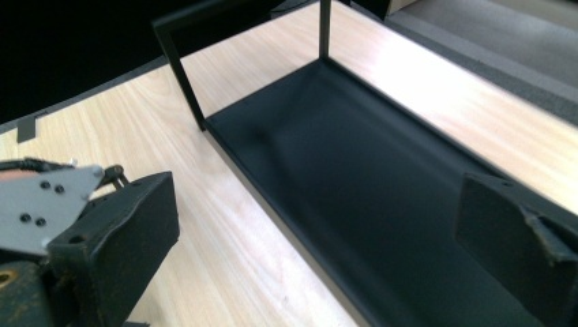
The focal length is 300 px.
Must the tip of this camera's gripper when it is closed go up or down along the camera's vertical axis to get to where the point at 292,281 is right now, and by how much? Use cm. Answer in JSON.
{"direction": "down", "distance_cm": 9.0}

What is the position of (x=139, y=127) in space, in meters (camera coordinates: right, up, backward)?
(-0.182, 0.044, -0.361)

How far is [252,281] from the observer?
0.800ft

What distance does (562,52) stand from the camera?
50.77 inches

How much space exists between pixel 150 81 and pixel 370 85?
0.990 ft

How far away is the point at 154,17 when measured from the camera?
1.156 metres

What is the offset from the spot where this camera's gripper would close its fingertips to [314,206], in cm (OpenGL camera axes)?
(1.5, -3.4, -16.9)

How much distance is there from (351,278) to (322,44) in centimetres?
30.3

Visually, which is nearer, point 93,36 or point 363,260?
point 363,260

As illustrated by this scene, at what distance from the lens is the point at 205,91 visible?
15.47 inches

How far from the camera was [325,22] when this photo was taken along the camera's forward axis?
1.246 ft

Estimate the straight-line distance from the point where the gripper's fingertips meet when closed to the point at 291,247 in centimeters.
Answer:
16.3

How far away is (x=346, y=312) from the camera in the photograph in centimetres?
22.7

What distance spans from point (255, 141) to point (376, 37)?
0.267m

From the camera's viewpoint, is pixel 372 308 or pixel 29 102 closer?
pixel 372 308

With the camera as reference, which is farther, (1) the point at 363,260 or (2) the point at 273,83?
(2) the point at 273,83

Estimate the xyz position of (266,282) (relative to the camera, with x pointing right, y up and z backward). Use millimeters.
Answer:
(-18, -98, -243)

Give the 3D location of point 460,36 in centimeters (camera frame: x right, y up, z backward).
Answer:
(82.6, 61.3, -141.6)

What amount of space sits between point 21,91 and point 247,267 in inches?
49.24

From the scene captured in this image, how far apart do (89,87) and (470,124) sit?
4.388 feet

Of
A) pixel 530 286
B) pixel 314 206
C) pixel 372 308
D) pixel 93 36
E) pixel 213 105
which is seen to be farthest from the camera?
pixel 93 36

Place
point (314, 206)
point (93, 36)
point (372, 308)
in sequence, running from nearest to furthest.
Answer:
point (372, 308) → point (314, 206) → point (93, 36)

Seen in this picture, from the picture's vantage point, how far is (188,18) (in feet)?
0.877

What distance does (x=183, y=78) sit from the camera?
0.971ft

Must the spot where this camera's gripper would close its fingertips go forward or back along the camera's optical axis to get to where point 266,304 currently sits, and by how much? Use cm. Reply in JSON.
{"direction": "forward", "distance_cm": 12.1}

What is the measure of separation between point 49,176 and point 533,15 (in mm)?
1817

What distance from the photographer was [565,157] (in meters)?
0.302
